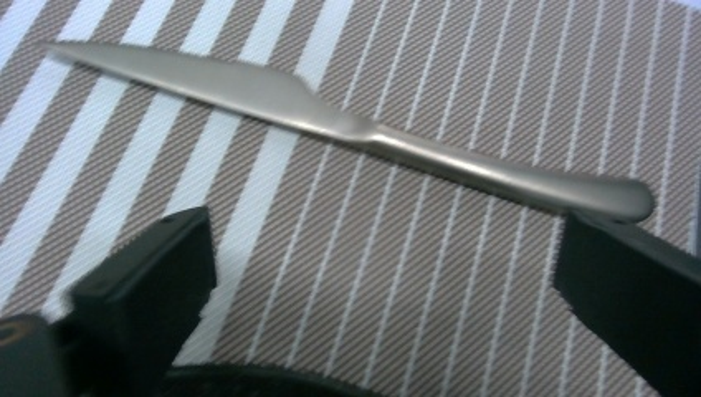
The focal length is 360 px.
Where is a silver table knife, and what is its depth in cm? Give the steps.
Pixel: (247, 88)
Edge pixels: (94, 43), (649, 213)
Size in the image = √((649 − 94)² + (213 − 43)²) = 580 px
True size ≈ 21.7 cm
Distance from the camera = focal length × true size ÷ size in the image = 360 × 21.7 ÷ 580 = 13.5 cm
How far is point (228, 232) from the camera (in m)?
0.12
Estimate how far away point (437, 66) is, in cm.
14.4
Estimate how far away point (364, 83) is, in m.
0.14
